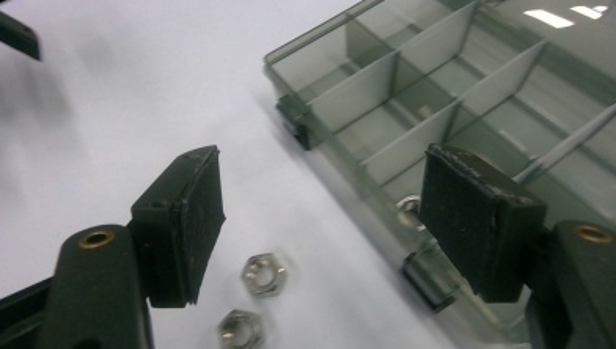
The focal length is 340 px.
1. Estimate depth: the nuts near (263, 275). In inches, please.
Roughly 7in.
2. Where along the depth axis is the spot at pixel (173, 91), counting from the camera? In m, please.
0.27m from the camera.
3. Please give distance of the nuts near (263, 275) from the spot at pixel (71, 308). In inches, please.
Somewhere around 6in.
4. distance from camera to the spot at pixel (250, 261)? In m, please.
I'd estimate 0.19m.
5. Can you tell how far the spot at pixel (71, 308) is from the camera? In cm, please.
Its depth is about 5cm.
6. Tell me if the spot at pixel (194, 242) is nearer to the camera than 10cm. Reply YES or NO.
YES
